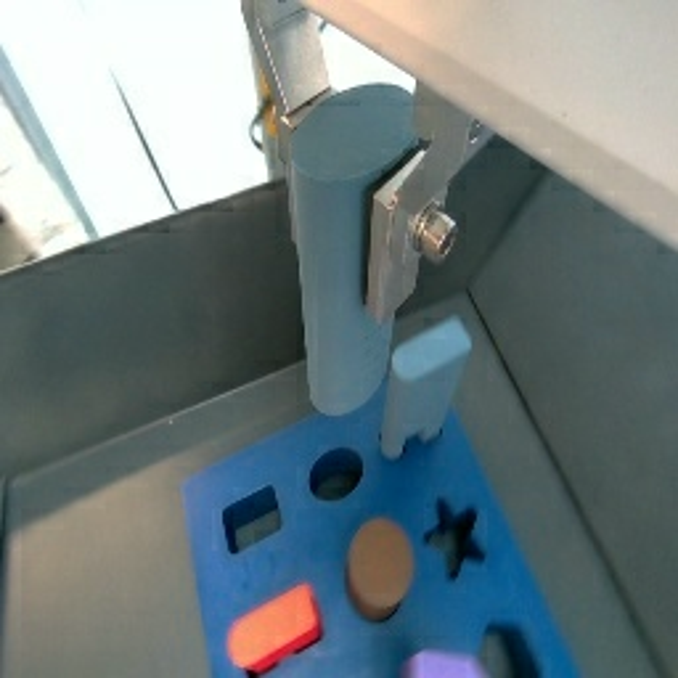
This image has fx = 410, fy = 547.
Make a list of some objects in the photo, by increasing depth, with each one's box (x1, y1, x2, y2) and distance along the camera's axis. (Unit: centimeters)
- light blue block: [289, 85, 416, 416]; 12.5 cm
- red block: [228, 583, 323, 673]; 24.4 cm
- light blue block: [381, 318, 471, 458]; 25.8 cm
- brown cylinder: [347, 516, 413, 622]; 26.0 cm
- blue shape sorting board: [183, 392, 577, 678]; 29.2 cm

